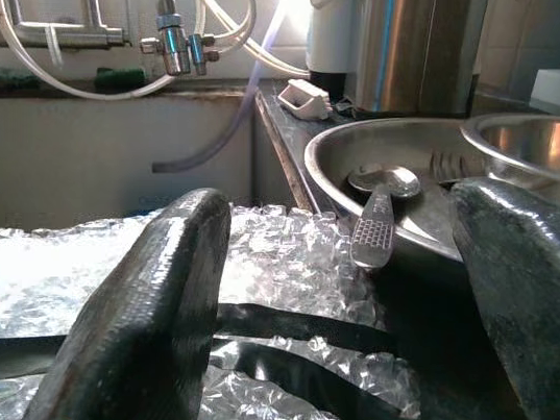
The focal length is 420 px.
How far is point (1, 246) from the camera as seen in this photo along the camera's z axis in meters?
0.147

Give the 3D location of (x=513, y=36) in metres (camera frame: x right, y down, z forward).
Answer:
(0.347, -0.257, 0.605)

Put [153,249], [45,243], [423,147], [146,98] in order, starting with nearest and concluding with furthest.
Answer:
[153,249], [45,243], [423,147], [146,98]

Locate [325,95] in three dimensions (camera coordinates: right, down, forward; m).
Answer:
(0.043, -0.109, 0.388)

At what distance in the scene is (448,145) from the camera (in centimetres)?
27.3

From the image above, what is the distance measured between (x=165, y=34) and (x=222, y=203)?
32.5cm

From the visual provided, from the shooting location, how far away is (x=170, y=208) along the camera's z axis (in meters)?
0.084

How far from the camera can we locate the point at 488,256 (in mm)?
83

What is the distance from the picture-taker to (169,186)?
1.901 feet

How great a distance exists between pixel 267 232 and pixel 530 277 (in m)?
0.098

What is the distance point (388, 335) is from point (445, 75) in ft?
1.000

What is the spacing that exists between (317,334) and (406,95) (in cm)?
30.2

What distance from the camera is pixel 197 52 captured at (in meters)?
0.377

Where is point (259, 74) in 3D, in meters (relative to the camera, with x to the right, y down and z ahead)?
(-0.027, -0.175, 0.524)

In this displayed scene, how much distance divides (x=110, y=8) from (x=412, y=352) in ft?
1.770

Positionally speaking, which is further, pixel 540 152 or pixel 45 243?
pixel 540 152

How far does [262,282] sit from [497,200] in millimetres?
81

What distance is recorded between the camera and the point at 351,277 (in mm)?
151

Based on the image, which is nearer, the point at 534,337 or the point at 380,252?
the point at 534,337

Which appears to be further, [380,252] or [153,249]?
[380,252]

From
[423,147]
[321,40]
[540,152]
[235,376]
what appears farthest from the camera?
[321,40]

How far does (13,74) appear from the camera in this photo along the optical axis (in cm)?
50.7

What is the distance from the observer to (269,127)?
39.9 cm
